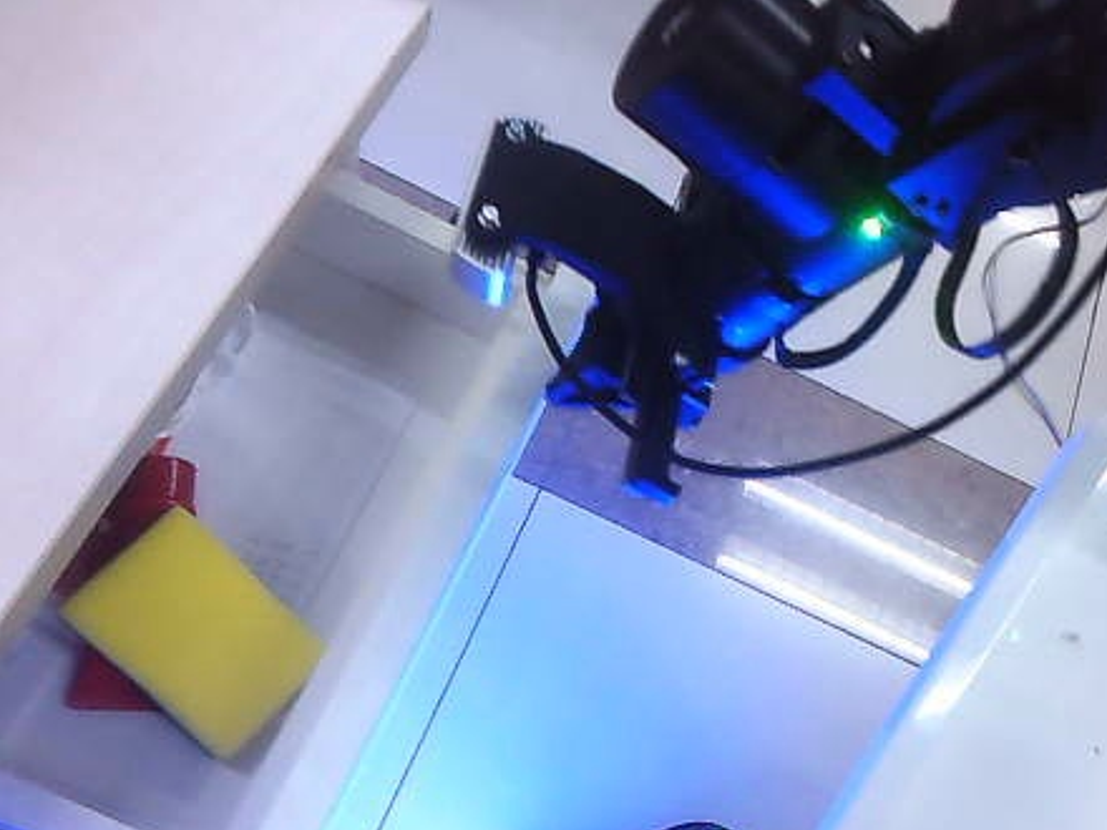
Operator: Which side edge of the image, right or left, would the drawer @ <353, 428> reach first if pushed sideways along the shortest route out?
Robot: left
Operator: If you stood in front of the camera facing into its lens, which hand would be on the side of the drawer @ <353, 428>: right or left?
Robot: right
